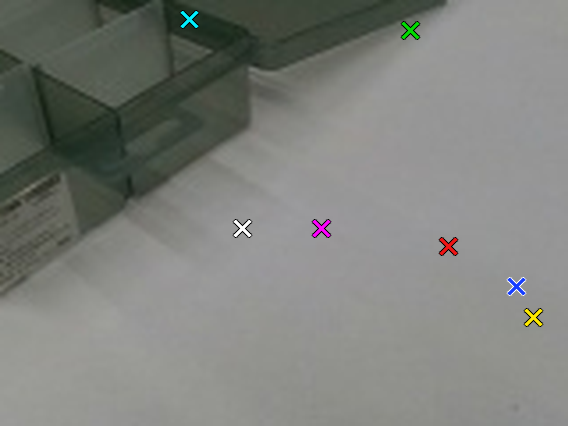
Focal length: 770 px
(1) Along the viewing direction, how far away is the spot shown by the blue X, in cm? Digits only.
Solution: 23.9
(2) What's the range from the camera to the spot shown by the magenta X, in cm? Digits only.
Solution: 26.3
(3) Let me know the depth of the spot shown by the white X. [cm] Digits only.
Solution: 26.5
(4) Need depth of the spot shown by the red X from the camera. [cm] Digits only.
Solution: 25.3
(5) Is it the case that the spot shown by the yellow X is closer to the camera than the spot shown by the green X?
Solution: Yep
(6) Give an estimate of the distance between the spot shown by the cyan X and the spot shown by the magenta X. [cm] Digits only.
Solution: 10.4
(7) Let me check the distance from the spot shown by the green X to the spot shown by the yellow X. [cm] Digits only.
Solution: 17.4
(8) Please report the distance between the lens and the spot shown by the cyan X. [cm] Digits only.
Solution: 30.2
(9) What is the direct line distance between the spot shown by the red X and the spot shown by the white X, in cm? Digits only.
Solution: 6.8
